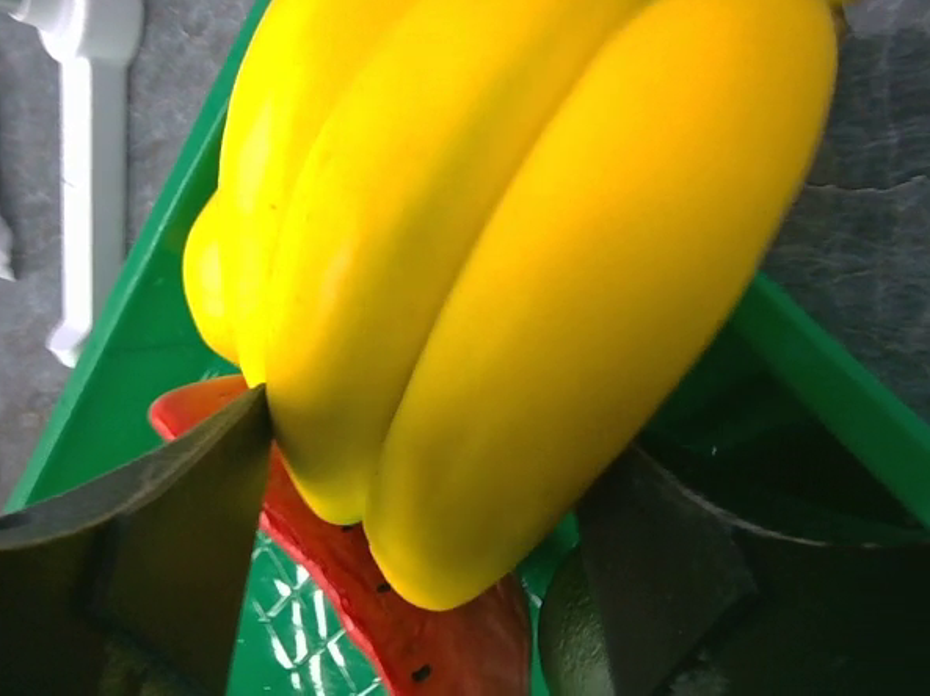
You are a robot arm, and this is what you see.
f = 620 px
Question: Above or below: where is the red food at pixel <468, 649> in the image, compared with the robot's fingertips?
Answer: Below.

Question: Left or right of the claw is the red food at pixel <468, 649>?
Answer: Right.

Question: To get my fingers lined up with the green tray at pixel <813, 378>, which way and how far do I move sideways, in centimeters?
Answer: Right 7.0 cm.

